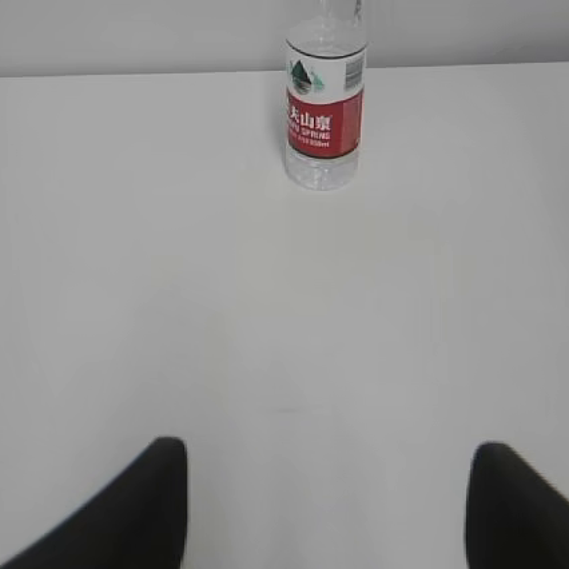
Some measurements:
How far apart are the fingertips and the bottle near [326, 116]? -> My estimate: 41.7 centimeters.
